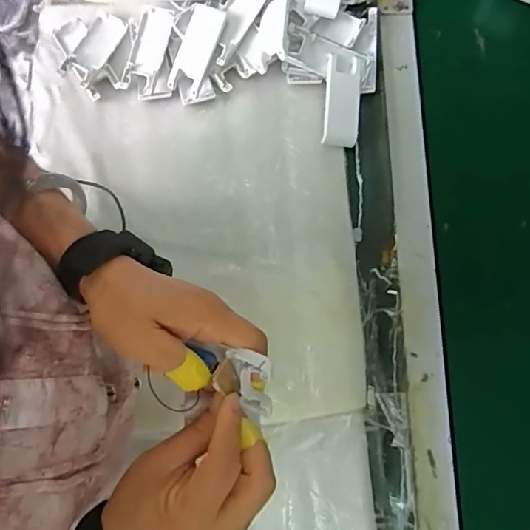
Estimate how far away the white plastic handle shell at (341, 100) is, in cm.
55.4
